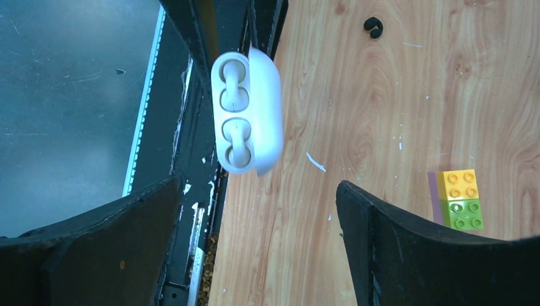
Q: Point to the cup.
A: Not in view.
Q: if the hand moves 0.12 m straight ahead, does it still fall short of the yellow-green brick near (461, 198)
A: No.
